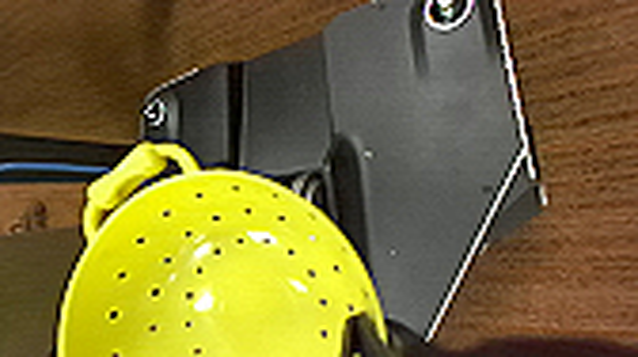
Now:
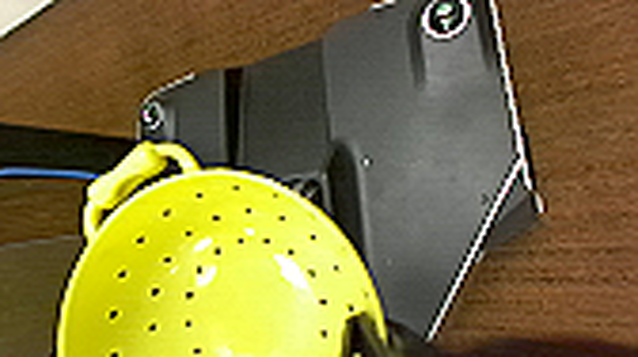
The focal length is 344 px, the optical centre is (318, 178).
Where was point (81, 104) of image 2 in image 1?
[84, 101]
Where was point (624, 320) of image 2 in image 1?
[628, 311]
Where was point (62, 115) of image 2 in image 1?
[66, 113]
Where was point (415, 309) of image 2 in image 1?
[419, 300]
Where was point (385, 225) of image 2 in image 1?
[389, 218]
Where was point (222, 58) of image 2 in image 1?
[223, 54]
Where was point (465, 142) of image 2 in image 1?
[468, 134]
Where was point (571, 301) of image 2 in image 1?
[575, 293]
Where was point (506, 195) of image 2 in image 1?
[510, 185]
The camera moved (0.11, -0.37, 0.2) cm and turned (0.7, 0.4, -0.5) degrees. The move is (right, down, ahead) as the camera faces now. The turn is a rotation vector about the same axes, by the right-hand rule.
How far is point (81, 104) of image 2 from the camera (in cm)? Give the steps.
In image 1: (84, 101)
Lens distortion: small
Corrected for the turn = (84, 101) rotated by (-0.7, -0.4, 0.5) degrees = (82, 103)
Shift in x = 82 - 81 = 1 px, too small to triangulate
Depth by eye: about 112.7 cm
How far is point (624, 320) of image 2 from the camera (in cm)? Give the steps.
In image 1: (628, 311)
Lens distortion: small
Corrected for the turn = (628, 311) rotated by (-0.7, -0.4, 0.5) degrees = (624, 318)
Shift in y = 318 - 320 = -2 px, too small to triangulate
Depth by eye: about 55.5 cm
